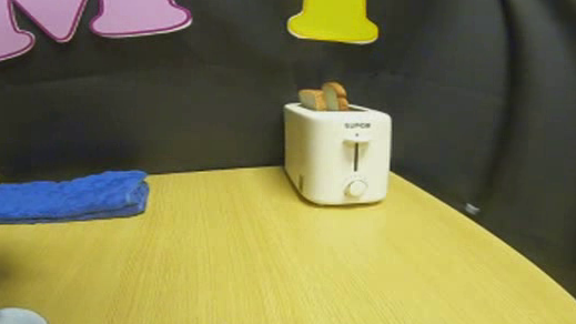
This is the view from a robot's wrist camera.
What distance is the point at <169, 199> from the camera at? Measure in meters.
Estimated at 0.575 m.
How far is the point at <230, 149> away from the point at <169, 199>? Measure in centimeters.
18.9 cm or so.
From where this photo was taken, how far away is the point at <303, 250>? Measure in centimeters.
Estimated at 43.7 cm.
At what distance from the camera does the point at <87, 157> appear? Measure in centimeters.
Close to 61.1 cm.
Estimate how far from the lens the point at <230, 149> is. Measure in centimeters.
71.0 cm.
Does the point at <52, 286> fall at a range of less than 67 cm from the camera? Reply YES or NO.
YES
